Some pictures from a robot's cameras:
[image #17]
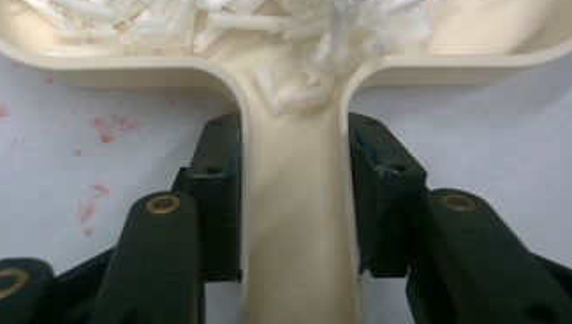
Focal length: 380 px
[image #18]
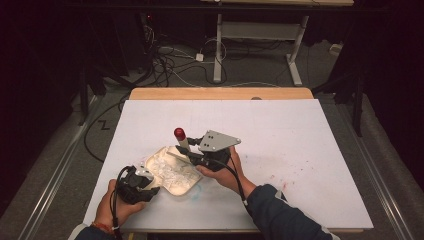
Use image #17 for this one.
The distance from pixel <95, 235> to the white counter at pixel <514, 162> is 12.5 cm.
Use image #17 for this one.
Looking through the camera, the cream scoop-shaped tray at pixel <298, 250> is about 9.6 cm away.
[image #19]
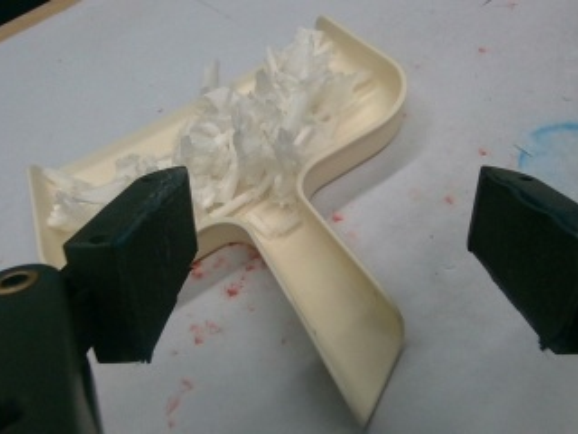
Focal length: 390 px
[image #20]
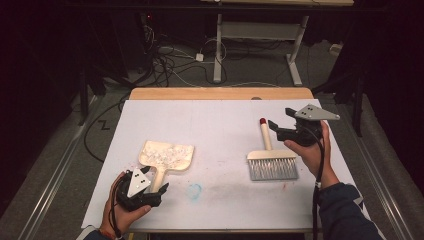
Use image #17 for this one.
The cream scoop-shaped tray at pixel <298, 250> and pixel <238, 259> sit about 2.2 cm from each other.
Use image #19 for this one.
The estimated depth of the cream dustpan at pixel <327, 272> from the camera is 14.9 cm.
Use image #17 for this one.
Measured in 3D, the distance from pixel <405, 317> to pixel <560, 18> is 9.4 cm.
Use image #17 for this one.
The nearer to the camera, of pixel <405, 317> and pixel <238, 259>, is pixel <238, 259>.
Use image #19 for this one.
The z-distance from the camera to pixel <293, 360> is 13.3 cm.
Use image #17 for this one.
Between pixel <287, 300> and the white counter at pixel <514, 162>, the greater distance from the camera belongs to the white counter at pixel <514, 162>.
